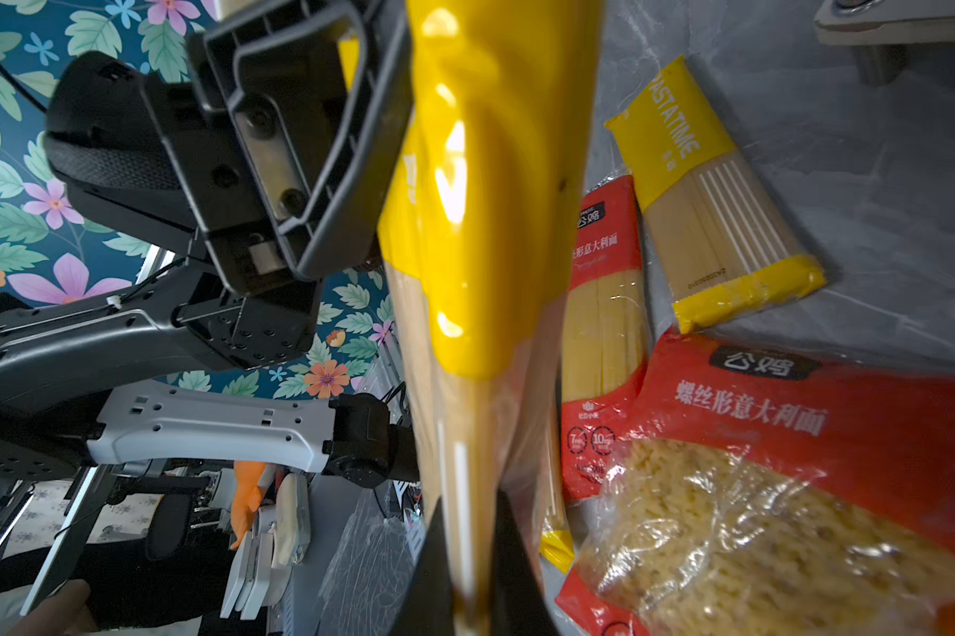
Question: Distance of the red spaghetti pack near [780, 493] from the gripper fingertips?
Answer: About 17.8 cm

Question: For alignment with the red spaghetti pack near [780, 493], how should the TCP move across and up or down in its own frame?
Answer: Right by 15.5 cm, down by 6.6 cm

